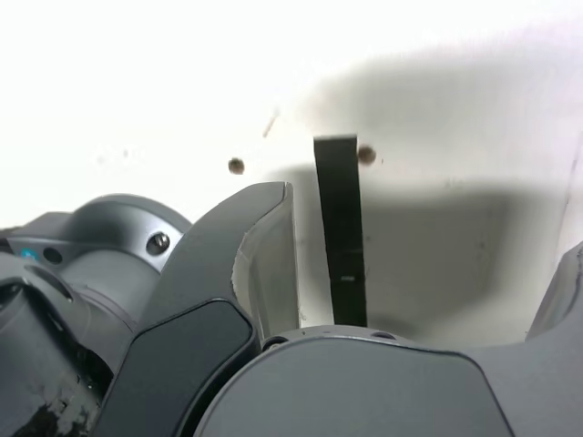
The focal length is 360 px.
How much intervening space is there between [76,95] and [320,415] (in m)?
0.192

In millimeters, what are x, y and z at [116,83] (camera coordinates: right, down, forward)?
(-84, -66, 171)

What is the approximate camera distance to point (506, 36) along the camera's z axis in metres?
0.134

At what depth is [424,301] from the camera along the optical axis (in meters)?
0.200

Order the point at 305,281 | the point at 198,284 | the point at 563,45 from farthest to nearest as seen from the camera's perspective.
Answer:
the point at 305,281
the point at 563,45
the point at 198,284

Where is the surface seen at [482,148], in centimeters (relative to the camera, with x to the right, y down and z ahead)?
(8.5, -3.1, 15.5)

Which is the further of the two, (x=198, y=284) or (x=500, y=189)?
(x=500, y=189)

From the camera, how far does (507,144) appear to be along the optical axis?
0.500ft

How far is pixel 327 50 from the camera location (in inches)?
5.82

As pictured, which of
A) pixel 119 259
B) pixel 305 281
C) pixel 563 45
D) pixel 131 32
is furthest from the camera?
pixel 305 281

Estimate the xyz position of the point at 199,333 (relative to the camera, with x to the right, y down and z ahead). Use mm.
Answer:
(-17, 22, 68)

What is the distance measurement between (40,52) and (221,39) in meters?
0.093

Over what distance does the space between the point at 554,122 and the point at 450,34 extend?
0.187 feet

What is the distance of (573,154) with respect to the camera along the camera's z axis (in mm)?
150

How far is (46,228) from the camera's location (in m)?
0.201

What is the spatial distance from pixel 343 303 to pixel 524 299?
96mm

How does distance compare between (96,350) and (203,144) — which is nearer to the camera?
(96,350)

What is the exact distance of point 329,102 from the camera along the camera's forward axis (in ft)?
0.517

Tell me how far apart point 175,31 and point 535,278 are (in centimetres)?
21.1

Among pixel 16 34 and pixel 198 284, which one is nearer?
pixel 198 284

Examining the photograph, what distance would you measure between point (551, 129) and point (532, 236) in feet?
0.170

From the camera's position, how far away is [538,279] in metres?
0.181

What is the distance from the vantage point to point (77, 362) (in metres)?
0.143
